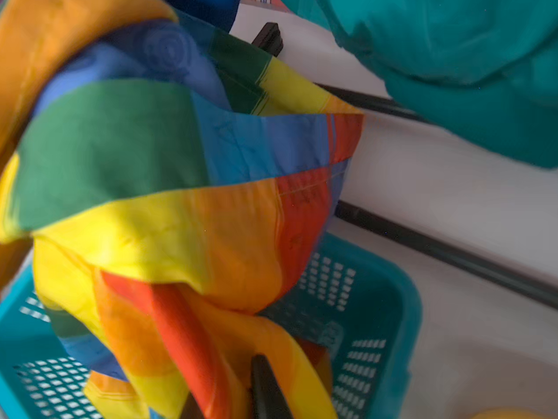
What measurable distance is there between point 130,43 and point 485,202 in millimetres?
396

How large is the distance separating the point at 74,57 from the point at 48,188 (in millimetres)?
39

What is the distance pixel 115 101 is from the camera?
0.075 metres

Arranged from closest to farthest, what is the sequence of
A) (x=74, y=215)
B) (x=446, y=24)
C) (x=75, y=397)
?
1. (x=74, y=215)
2. (x=446, y=24)
3. (x=75, y=397)

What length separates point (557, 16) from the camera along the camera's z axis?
13.3cm

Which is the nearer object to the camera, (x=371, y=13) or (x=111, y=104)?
(x=111, y=104)

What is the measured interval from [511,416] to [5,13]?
34.9cm

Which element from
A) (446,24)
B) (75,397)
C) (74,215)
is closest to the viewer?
(74,215)

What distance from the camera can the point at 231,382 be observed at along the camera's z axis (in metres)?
0.072

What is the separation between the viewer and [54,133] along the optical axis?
7.1 cm

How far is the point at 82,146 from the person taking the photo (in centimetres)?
7.0

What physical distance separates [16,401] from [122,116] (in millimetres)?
305

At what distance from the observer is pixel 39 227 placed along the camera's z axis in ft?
0.225

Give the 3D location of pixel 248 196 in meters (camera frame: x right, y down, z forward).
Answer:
(-0.011, -0.004, 0.100)

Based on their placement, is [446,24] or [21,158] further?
[446,24]

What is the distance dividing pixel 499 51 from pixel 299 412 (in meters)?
0.163

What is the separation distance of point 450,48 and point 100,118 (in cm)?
16.0

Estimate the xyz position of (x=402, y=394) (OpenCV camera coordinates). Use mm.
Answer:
(77, 111, 209)

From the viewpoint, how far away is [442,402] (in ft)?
0.962

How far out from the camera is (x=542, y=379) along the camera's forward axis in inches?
11.63

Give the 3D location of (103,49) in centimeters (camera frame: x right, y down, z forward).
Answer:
(-5.4, -4.5, 8.2)

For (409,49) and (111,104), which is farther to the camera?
(409,49)

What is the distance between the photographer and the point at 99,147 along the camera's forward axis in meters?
0.070
